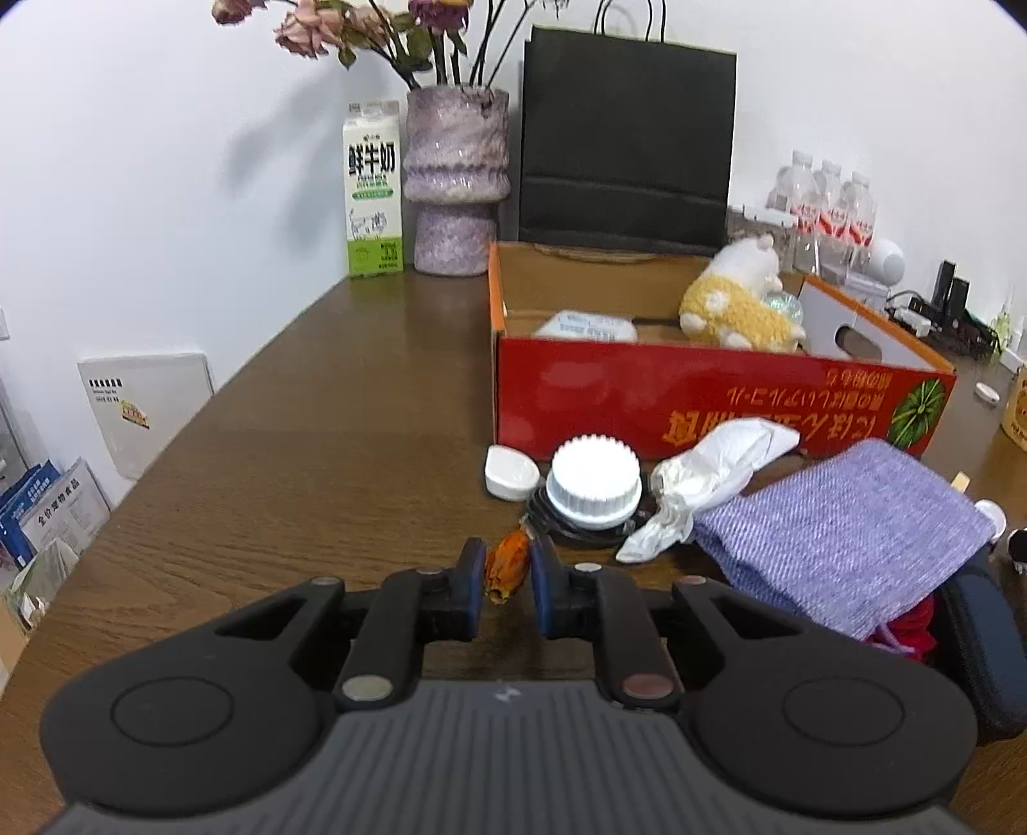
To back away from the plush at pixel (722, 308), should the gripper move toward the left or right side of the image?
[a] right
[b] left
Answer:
[b]
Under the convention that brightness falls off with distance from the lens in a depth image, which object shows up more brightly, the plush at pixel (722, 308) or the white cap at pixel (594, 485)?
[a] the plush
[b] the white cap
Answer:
[b]
